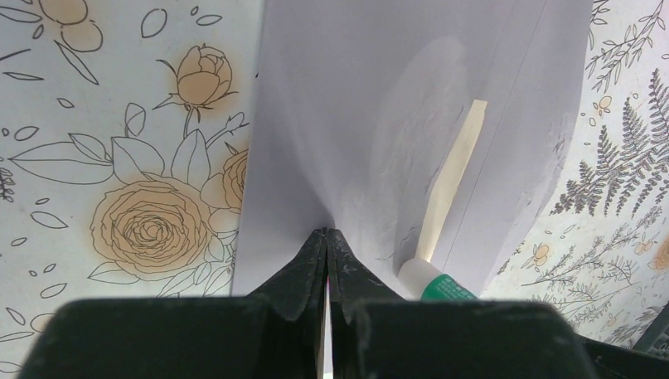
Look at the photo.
Please report the distance between the lens and pixel x=622, y=354.
a) 10.3 cm b) 6.5 cm
Answer:
a
Which object has the greater depth, pixel x=623, y=83 or pixel x=278, y=257?
a) pixel x=623, y=83 b) pixel x=278, y=257
Answer:
a
What's the distance from my viewpoint to pixel x=557, y=115?
a) 7.4 cm b) 17.4 cm c) 11.3 cm
Answer:
b
Tell me the distance from the viewpoint to the cream strip at x=455, y=171.
a) 9.7 cm b) 27.7 cm c) 16.4 cm
Answer:
c
What's the depth of pixel x=17, y=298 in this frame?
a) 31.4 cm b) 7.4 cm c) 19.4 cm d) 11.9 cm
Answer:
d
Which of pixel x=509, y=148 or pixel x=254, y=12 is the shorter distance from the camera?
a) pixel x=509, y=148 b) pixel x=254, y=12
Answer:
b
